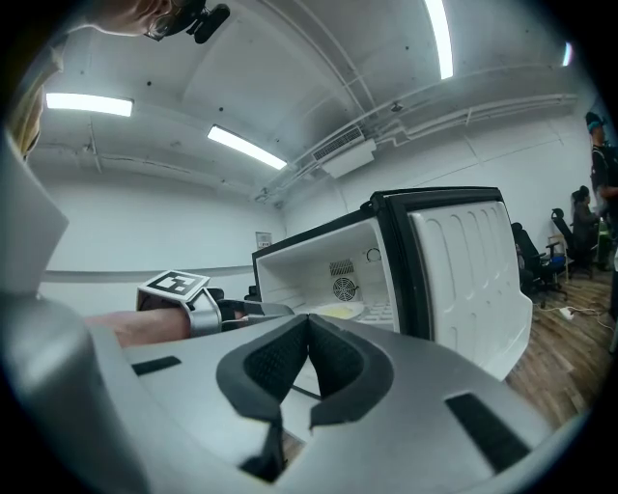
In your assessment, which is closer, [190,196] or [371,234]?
[371,234]

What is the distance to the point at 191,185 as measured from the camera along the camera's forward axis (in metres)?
2.146

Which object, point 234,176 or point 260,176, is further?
point 260,176

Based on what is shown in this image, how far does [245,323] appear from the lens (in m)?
0.139

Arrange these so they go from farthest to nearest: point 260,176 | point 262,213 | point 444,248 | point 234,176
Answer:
1. point 262,213
2. point 260,176
3. point 234,176
4. point 444,248

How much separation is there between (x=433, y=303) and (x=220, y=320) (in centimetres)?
25.2

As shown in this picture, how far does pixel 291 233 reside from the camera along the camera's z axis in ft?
11.940

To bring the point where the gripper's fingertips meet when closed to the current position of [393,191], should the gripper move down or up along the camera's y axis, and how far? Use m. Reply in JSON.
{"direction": "up", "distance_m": 0.130}

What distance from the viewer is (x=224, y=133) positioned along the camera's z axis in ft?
4.199

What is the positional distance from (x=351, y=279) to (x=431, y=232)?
31.1cm

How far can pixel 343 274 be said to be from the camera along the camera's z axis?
475mm

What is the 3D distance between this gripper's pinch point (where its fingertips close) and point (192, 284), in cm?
13.0

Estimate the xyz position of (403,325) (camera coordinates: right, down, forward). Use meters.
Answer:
(0.139, 0.121, 0.178)

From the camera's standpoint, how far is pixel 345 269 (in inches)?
18.61

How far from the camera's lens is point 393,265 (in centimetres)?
18.8

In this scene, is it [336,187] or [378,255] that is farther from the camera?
[336,187]

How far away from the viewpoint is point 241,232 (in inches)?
110.33

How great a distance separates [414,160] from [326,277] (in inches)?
107.78

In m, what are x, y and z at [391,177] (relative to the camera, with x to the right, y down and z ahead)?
(1.443, -1.187, 2.232)

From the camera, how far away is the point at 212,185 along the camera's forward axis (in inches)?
96.06

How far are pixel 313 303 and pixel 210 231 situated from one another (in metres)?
2.543

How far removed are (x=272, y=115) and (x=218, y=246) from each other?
7.651 feet

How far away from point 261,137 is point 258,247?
211.7 centimetres

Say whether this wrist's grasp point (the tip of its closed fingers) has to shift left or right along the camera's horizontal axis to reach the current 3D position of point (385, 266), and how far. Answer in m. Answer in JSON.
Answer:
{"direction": "right", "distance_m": 0.131}

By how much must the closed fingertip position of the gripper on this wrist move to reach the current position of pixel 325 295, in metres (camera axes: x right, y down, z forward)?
(0.067, 0.134, 0.404)

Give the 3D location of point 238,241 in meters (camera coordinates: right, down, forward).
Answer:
(-1.395, -0.054, 2.682)

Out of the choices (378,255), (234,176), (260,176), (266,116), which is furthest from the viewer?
(260,176)
